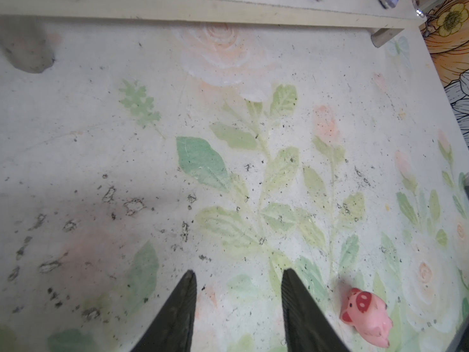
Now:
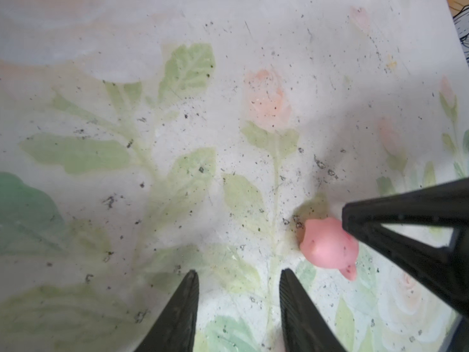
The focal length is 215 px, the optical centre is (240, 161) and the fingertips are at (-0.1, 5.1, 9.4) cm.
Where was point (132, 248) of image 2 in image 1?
[258, 198]
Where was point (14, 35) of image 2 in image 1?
[208, 69]
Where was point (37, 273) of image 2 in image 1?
[215, 198]
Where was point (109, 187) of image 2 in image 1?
[247, 159]
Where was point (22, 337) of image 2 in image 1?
[208, 232]
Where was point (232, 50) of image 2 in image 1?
[306, 91]
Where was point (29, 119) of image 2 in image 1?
[213, 113]
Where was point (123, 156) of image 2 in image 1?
[253, 143]
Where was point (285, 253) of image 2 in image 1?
[339, 227]
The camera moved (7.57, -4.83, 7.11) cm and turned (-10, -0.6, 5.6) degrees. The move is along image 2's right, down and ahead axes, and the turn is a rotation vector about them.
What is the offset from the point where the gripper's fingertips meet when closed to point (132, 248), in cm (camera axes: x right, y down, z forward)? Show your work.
Match in image 1: (258, 198)
Lens distortion: small
With the camera's turn undone = (258, 198) rotated by (10, 0.6, -5.6) degrees = (262, 158)
Shift in x = 262 - 132 = 130 px
Pixels from centre = 262 - 240 = 22 px
Depth = (focal length * move right - pixels from centre * move ahead) / shift = (215 * 7.57 - 22 * 7.11) / 130 = (1627.55 - 156.42) / 130 = 1471.13 / 130 = 11.3 cm
Right of the camera: about -5.7 cm
Down from the camera: about 4.3 cm
Offset = (right, down, depth) - fingertips = (-5.7, 4.3, 11.3) - (-0.1, 5.1, 9.4) = (-5.6, -0.8, 1.9) cm
Between the fingers? no
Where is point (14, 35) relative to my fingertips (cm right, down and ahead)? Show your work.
Match in image 1: (208, 69)
Lens distortion: small
With the camera's turn undone = (208, 69) rotated by (10, 0.6, -5.6) degrees = (196, 25)
Shift in x = 196 - 14 = 182 px
Pixels from centre = 196 - 240 = -44 px
Depth = (focal length * move right - pixels from centre * move ahead) / shift = (215 * 7.57 - (-44) * 7.11) / 182 = (1627.55 - (-312.84)) / 182 = 1940.39 / 182 = 10.7 cm
Right of the camera: about -11.3 cm
Down from the camera: about -5.9 cm
Offset = (right, down, depth) - fingertips = (-11.3, -5.9, 10.7) - (-0.1, 5.1, 9.4) = (-11.2, -11.0, 1.3) cm
Between the fingers? no
